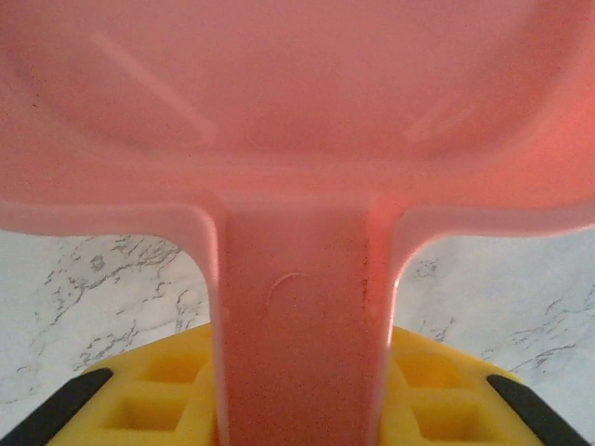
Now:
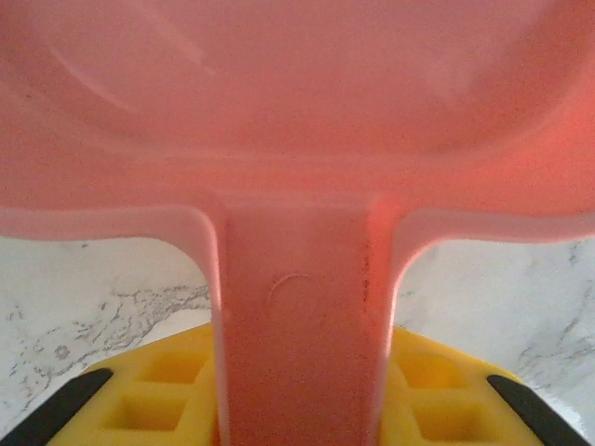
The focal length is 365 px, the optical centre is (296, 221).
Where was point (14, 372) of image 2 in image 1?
[49, 280]
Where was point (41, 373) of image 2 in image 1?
[74, 284]
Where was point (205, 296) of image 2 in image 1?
hidden
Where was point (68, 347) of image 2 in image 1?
[103, 258]
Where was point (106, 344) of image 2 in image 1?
[141, 258]
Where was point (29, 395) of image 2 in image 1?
[60, 307]
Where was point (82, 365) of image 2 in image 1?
[114, 279]
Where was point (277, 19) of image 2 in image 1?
out of view
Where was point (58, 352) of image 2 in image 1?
[93, 263]
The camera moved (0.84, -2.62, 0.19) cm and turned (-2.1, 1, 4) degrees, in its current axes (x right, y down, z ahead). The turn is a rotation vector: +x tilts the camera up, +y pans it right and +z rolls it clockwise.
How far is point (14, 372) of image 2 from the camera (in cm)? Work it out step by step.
Match in image 1: (49, 280)
Lens distortion: small
With the camera's turn undone = (49, 280) rotated by (2.1, -1, -4) degrees = (45, 284)
Shift in y = 284 − 372 = -88 px
Pixels from centre = 284 − 221 = 63 px
Depth = (focal length × move down − pixels from centre × move ahead) ÷ shift = (365 × (-2.62) − 63 × 0.19) ÷ (-88) = (-956.3 − 11.97) ÷ (-88) = -968.27 ÷ (-88) = 11.0 cm
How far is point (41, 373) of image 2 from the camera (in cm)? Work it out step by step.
Match in image 1: (74, 284)
Lens distortion: small
With the camera's turn undone = (74, 284) rotated by (2.1, -1, -4) degrees = (71, 286)
Shift in y = 286 − 373 = -87 px
Pixels from centre = 286 − 221 = 65 px
Depth = (focal length × move down − pixels from centre × move ahead) ÷ shift = (365 × (-2.62) − 65 × 0.19) ÷ (-87) = (-956.3 − 12.35) ÷ (-87) = -968.65 ÷ (-87) = 11.1 cm
